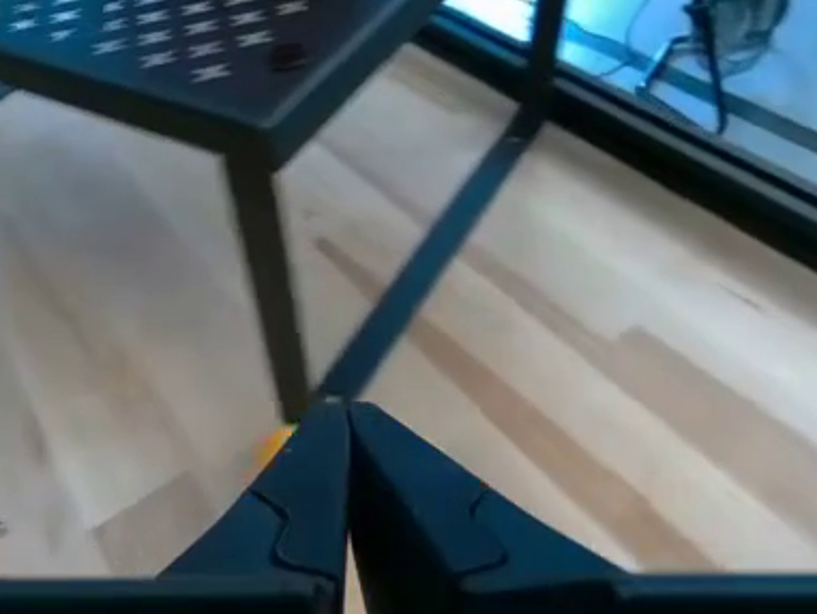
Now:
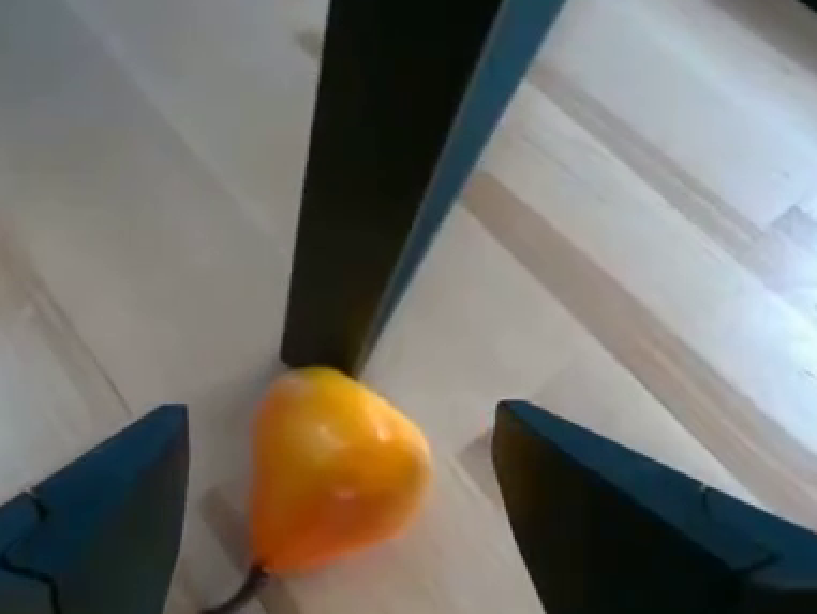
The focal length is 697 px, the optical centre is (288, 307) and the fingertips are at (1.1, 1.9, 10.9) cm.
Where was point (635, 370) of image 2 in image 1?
[508, 433]
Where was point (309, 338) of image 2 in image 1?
[285, 406]
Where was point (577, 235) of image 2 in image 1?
[480, 352]
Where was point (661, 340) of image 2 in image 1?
[528, 414]
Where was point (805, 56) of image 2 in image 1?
[661, 225]
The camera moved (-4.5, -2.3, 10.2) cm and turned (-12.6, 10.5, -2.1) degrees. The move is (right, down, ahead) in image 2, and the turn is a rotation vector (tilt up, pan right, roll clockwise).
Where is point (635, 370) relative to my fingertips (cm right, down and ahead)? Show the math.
Same point in image 1: (508, 433)
Lens distortion: small
Without the rotation = (508, 433) rotated by (12.6, -10.5, 2.1) degrees = (369, 281)
Shift in x = 369 - 635 = -266 px
Pixels from centre = 369 - 288 = 81 px
Depth = (focal length * move right - pixels from centre * move ahead) / shift = (697 * (-4.5) - 81 * 10.2) / (-266) = (-3136.5 - 826.2) / (-266) = -3962.7 / (-266) = 14.9 cm
Right of the camera = (x - centre x) * depth / focal length = (635 - 288) * 14.9 / 697 = 7.4 cm
Down from the camera = (y - centre y) * depth / focal length = (370 - 307) * 14.9 / 697 = 1.3 cm
Offset = (right, down, depth) - fingertips = (7.4, 1.3, 14.9) - (1.1, 1.9, 10.9) = (6.3, -0.6, 4.0) cm
Would closing now pinch that exact spot? no
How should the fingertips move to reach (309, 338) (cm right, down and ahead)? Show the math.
Same point in image 1: (285, 406)
Lens distortion: small
Without the rotation = (285, 406) rotated by (12.6, -10.5, 2.1) degrees = (155, 249)
Shift in x = 155 - 309 = -154 px
Pixels from centre = 155 - 288 = -133 px
Depth = (focal length * move right - pixels from centre * move ahead) / shift = (697 * (-4.5) - (-133) * 10.2) / (-154) = (-3136.5 - (-1356.6)) / (-154) = -1779.9 / (-154) = 11.6 cm
Right of the camera = (x - centre x) * depth / focal length = (309 - 288) * 11.6 / 697 = 0.3 cm
Down from the camera = (y - centre y) * depth / focal length = (338 - 307) * 11.6 / 697 = 0.5 cm
Offset = (right, down, depth) - fingertips = (0.3, 0.5, 11.6) - (1.1, 1.9, 10.9) = (-0.8, -1.4, 0.7) cm
Would closing now pinch that exact spot? maybe
